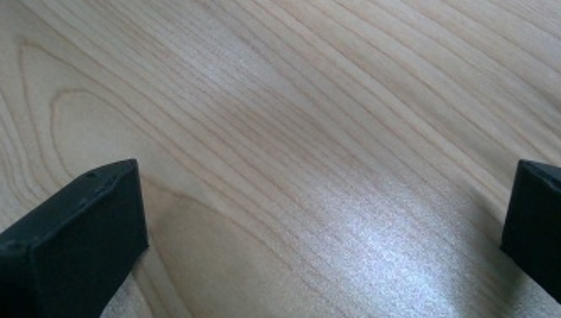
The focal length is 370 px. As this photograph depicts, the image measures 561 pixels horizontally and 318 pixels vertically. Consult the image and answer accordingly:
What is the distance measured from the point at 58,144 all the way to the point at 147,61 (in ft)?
0.125

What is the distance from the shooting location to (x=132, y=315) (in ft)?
0.295

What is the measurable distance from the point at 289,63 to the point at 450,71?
5.3 centimetres

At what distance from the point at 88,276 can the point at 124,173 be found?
0.068 ft

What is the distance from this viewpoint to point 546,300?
0.291ft

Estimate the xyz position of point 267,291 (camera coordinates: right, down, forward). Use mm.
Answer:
(-3, 33, 92)

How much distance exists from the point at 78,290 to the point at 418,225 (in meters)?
0.079

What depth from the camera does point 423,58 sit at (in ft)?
0.398

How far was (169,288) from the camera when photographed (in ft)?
0.303

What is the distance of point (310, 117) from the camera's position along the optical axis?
0.113 metres

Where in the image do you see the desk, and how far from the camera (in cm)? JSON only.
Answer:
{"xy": [313, 76], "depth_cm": 11.9}

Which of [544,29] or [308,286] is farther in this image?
[544,29]

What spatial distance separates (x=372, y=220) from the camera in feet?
0.323

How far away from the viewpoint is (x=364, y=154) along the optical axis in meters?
0.107

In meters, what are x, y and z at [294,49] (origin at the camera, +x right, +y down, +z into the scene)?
(0.005, -0.037, 0.124)

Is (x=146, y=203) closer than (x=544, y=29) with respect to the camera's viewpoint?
Yes

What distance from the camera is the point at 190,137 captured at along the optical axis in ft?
0.363
